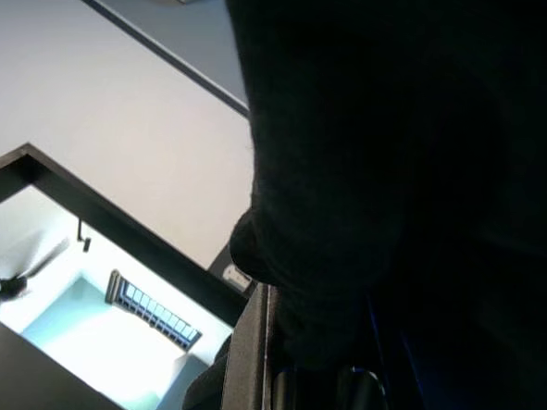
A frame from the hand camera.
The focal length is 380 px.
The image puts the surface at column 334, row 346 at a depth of 0.067 metres.
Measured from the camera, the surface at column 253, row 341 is 0.069 metres away.
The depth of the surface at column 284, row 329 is 0.068 metres.
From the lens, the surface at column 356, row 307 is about 0.065 metres away.
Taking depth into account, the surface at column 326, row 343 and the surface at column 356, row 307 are 0.009 metres apart.
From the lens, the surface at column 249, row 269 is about 0.074 metres away.
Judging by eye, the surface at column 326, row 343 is 0.067 metres from the camera.
